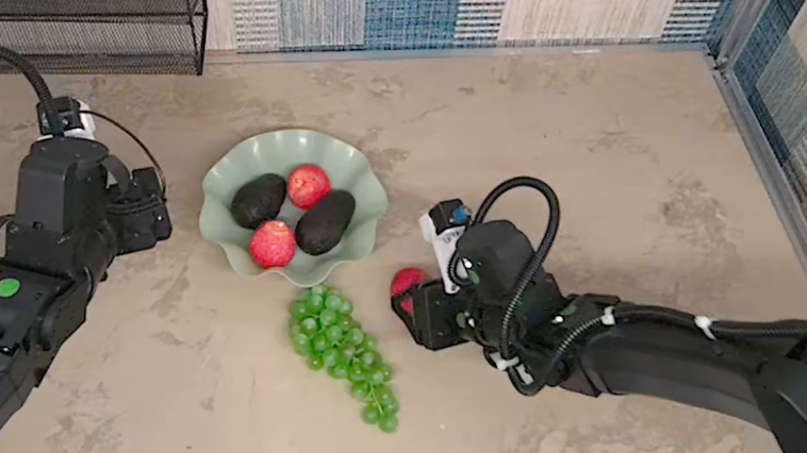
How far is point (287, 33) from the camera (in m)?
1.241
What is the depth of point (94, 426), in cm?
88.3
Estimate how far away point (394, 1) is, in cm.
120.4
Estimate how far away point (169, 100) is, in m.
1.188
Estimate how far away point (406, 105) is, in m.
1.184
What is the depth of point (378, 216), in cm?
97.2
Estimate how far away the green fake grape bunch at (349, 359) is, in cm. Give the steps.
Endpoints: (300, 294), (398, 424)
Real size ≈ 17.6 cm
Size in pixels = √((398 - 300)² + (424 - 294)²) = 163 px
Focal length ≈ 810 px
Depth = focal length × real size / size in pixels = 810 × 17.6 / 163 = 87.5 cm
